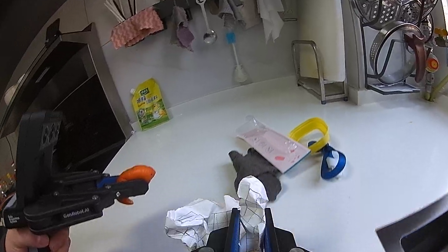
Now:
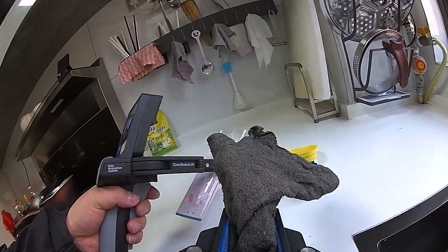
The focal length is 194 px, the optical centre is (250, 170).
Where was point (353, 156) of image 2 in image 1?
[366, 144]
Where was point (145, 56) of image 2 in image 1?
[142, 20]
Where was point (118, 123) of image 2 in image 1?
[107, 93]
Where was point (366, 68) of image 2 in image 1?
[384, 57]
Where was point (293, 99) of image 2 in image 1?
[296, 78]
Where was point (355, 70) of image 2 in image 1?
[372, 57]
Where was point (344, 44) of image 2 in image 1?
[362, 29]
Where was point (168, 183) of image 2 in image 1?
[160, 158]
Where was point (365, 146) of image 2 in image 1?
[377, 135]
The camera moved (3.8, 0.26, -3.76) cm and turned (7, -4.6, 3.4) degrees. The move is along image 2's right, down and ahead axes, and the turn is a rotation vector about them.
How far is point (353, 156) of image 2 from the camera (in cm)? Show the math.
Match in image 1: (366, 144)
Lens distortion: too large to triangulate
Estimated depth ≈ 32.3 cm
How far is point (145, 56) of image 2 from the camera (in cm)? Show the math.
Match in image 1: (142, 20)
Lens distortion: too large to triangulate
Estimated depth ≈ 47.9 cm
